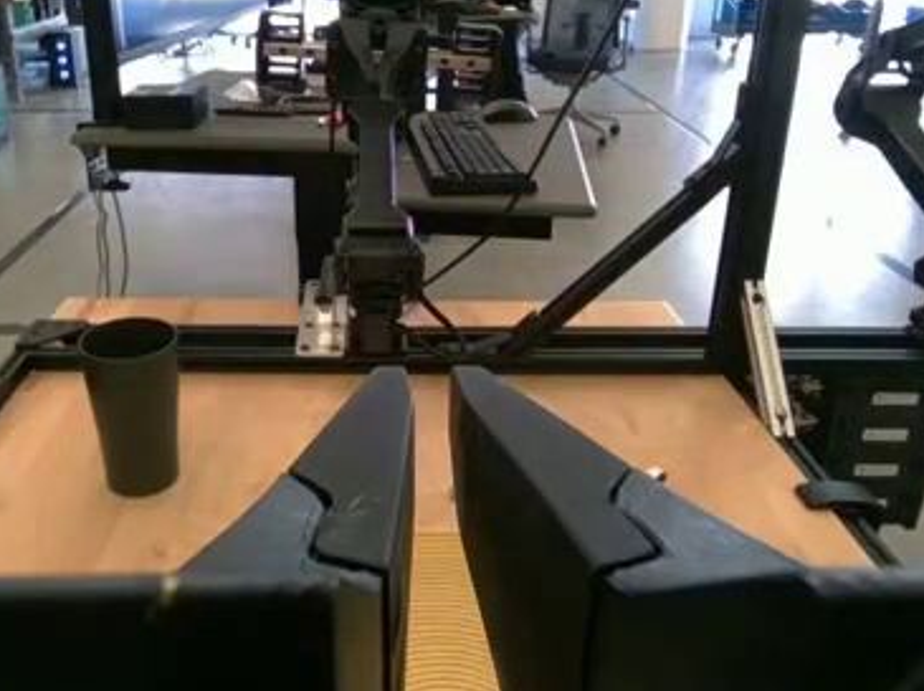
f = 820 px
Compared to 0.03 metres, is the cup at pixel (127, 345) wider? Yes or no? yes
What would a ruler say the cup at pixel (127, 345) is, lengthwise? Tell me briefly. About 0.140 metres.
